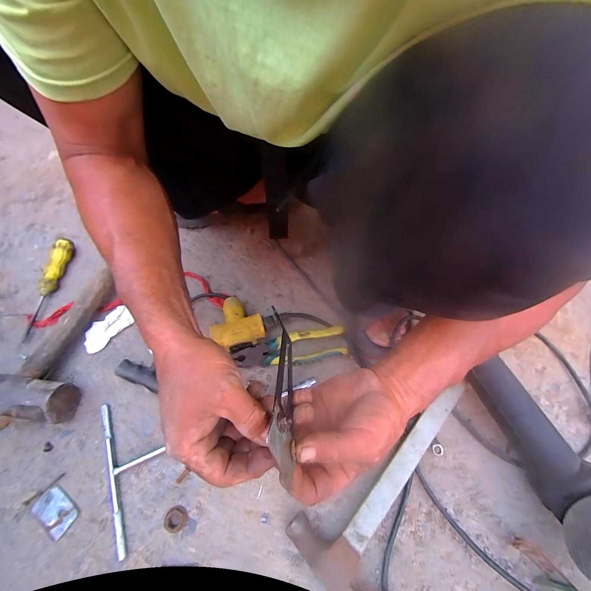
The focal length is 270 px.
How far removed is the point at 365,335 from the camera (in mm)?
458

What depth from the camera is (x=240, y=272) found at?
0.53m

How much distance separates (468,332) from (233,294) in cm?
36.1

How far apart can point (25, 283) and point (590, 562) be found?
0.88m

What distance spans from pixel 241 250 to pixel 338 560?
48.8 centimetres

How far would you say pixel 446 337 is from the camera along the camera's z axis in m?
0.28

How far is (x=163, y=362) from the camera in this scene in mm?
222

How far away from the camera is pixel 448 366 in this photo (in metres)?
0.27

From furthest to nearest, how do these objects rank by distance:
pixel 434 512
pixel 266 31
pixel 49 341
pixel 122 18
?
1. pixel 49 341
2. pixel 434 512
3. pixel 122 18
4. pixel 266 31

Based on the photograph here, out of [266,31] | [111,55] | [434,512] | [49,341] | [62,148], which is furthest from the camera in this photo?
[49,341]

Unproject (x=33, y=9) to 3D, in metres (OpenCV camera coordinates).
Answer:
(-0.167, -0.183, 0.175)

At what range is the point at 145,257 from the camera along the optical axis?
264mm

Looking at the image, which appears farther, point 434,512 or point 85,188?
point 434,512

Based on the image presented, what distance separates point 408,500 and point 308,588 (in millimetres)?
155

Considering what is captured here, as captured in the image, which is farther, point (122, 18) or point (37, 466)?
point (37, 466)

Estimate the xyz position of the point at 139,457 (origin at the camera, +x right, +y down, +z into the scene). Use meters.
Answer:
(-0.207, 0.216, 0.365)

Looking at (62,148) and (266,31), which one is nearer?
(266,31)

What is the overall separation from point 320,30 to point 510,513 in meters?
0.54

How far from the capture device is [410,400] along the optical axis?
0.857 feet

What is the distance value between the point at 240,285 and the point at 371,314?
0.24 meters

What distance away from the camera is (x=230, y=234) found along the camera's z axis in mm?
580

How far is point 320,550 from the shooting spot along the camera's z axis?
30.6 centimetres

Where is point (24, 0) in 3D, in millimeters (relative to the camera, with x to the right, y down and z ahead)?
(-170, -185, 171)
